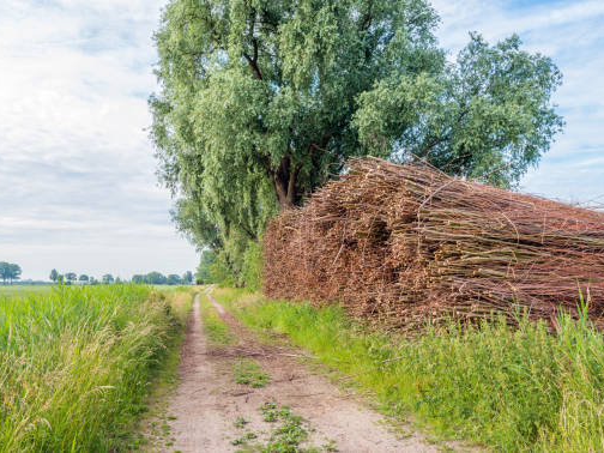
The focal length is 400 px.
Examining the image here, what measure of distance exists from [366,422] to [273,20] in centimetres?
1550

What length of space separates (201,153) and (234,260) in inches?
298

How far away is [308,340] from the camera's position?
9476 mm

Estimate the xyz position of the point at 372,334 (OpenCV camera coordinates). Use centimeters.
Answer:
(130, 202, 748)

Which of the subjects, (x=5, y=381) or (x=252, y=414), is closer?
(x=5, y=381)

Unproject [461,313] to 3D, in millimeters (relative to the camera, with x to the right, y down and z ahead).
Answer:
(2302, 1250, 5779)

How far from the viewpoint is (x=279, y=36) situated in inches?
604

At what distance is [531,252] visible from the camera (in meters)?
6.09

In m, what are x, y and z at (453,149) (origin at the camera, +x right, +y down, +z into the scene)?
(5.31, -2.71, 14.07)

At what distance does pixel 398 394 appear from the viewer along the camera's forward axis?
17.9 feet

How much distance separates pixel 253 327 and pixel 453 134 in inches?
382

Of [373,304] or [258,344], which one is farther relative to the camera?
[258,344]

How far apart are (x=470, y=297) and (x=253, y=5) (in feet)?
43.7

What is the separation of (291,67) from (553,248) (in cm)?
1071

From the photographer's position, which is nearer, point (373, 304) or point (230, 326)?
point (373, 304)

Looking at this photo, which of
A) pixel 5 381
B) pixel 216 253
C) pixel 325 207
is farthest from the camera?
pixel 216 253

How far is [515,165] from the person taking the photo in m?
15.4

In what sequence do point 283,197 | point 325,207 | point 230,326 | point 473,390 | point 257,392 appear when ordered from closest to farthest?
point 473,390 → point 257,392 → point 325,207 → point 230,326 → point 283,197

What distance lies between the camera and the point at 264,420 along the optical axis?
4.90 meters

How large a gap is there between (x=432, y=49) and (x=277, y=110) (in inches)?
285

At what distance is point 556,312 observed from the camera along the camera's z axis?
5.70 metres

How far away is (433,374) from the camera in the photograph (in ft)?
16.9

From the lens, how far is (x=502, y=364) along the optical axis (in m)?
4.35
